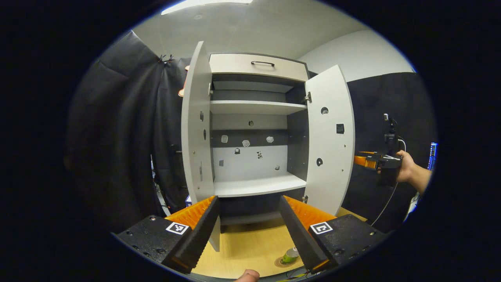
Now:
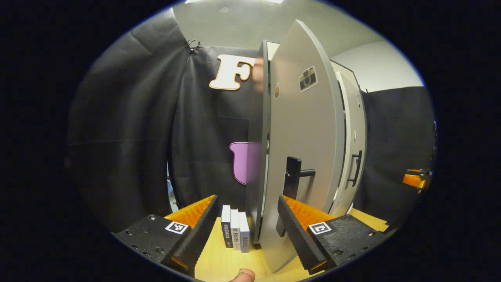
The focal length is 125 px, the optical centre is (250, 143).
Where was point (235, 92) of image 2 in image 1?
hidden
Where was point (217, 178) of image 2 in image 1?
hidden
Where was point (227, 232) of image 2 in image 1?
hidden
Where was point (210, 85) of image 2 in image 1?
[179, 94]
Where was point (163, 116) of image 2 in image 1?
[145, 123]
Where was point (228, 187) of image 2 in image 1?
hidden
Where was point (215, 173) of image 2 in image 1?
hidden
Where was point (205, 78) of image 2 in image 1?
[176, 88]
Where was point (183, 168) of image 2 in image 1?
[164, 162]
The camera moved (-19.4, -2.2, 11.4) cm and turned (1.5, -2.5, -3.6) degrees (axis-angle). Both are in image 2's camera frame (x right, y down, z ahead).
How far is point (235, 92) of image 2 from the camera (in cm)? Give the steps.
In image 1: hidden, so can't triangulate
Depth ≈ 62.1 cm
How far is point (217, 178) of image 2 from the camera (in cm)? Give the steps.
In image 1: hidden, so can't triangulate
Depth ≈ 65.2 cm
